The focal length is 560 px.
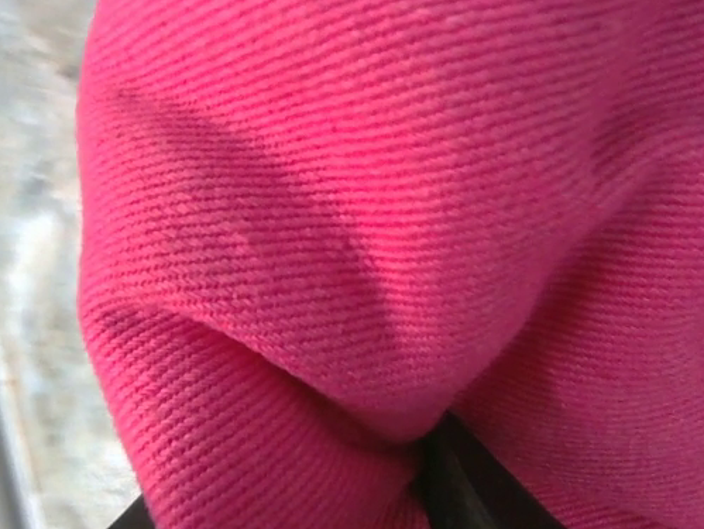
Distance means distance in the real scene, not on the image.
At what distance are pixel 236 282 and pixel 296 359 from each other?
0.037ft

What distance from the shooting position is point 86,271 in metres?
0.067

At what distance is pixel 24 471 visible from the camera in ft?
0.750

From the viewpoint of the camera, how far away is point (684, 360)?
3.28 inches

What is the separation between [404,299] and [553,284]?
26mm

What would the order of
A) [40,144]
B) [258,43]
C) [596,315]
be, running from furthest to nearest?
[40,144], [596,315], [258,43]

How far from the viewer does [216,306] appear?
6.2cm

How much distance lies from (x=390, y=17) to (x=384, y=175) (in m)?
0.016

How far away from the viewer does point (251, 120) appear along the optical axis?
0.063 meters

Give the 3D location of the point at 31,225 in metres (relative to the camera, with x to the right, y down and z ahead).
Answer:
(-0.130, -0.016, 0.215)

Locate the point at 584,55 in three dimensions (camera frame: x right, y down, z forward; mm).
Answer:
(24, -22, 58)

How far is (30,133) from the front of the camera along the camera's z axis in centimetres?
21.2

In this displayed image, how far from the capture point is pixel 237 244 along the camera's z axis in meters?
0.063

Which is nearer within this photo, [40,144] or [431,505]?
[431,505]

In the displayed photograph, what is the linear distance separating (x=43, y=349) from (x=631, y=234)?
21.8 cm

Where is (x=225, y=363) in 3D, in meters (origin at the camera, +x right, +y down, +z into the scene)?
(-0.015, 0.011, 0.064)

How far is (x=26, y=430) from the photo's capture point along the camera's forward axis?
22.6 cm

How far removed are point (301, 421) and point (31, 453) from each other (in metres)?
0.211

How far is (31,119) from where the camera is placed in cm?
21.1

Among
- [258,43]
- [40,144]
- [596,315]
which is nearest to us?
[258,43]

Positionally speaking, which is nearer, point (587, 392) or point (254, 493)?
point (254, 493)

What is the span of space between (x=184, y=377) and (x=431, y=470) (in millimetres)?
43

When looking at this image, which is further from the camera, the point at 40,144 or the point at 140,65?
the point at 40,144
